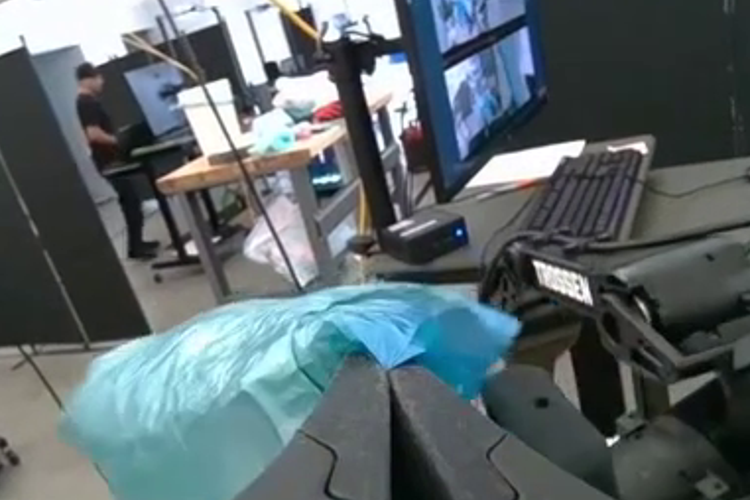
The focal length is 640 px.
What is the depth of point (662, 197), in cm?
122.6
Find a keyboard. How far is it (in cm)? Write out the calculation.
Location: (579, 207)
Edges: (546, 184), (639, 199)
Size in pixels = √((639 − 546)² + (199 − 184)²) = 94 px
Actual size ≈ 17.8 cm
Depth = focal length × actual size / size in pixels = 640 × 17.8 / 94 = 121.2 cm
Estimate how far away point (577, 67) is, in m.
2.266
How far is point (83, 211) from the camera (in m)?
3.430
